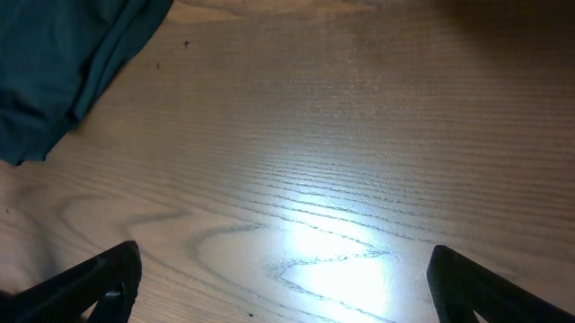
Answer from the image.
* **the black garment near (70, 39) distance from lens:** 291 millimetres.
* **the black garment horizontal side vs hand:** Left.
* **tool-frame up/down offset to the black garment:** 61 millimetres up.
